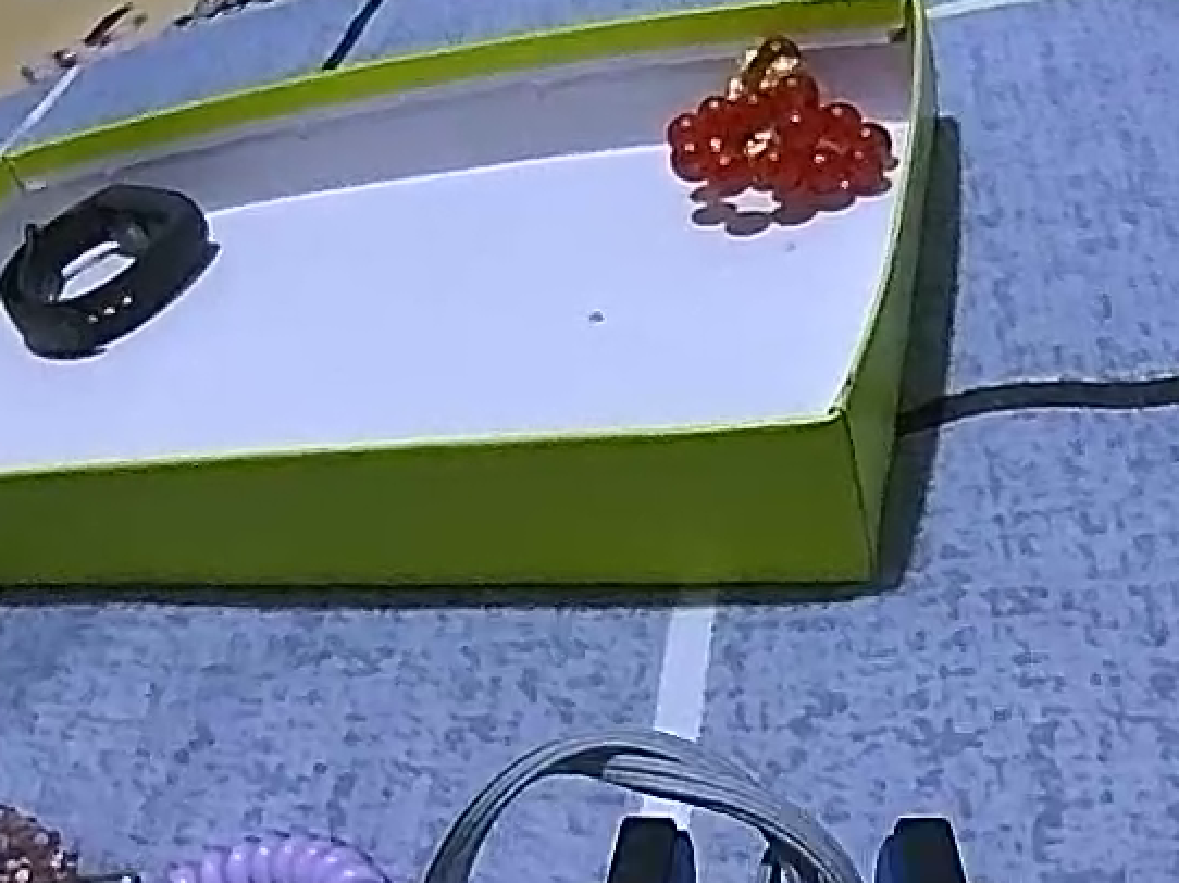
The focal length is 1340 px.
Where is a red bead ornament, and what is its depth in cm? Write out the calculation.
Position in the image: (775, 131)
Edges: (731, 201), (831, 101)
Apparent size = √((831 − 731)² + (201 − 101)²) = 141 px
Real size ≈ 3.1 cm
Depth = focal length × real size ÷ apparent size = 1340 × 3.1 ÷ 141 = 29.5 cm
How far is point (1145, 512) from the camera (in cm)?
20.2
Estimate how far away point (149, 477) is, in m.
0.211
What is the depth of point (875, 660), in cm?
19.4
